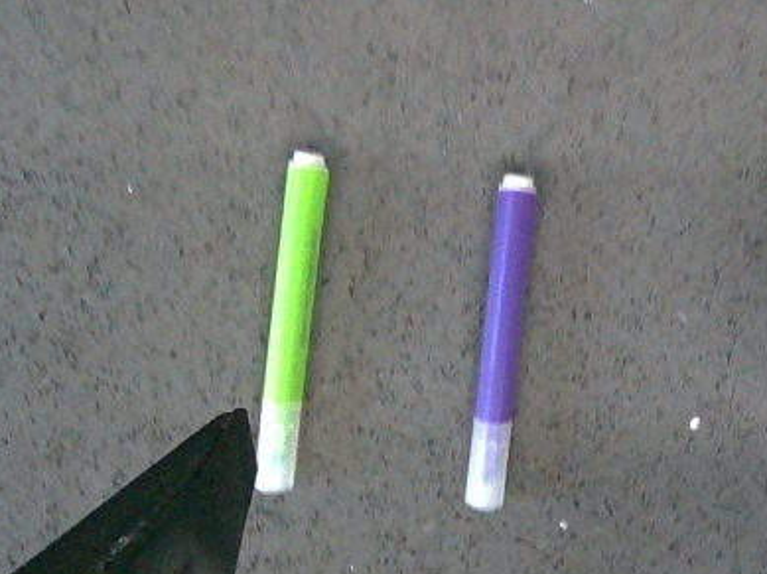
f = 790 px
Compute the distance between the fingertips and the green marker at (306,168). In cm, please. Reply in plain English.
Approximately 22.0 centimeters.
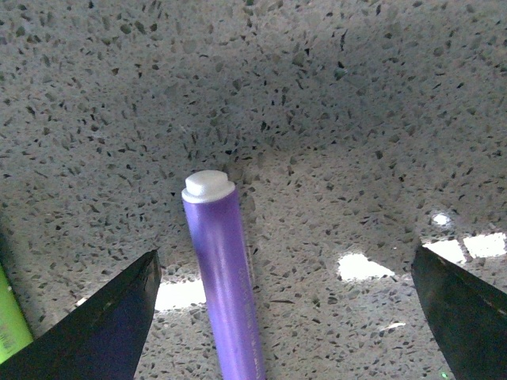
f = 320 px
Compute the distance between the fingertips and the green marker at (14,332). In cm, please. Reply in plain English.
Approximately 9.7 centimeters.
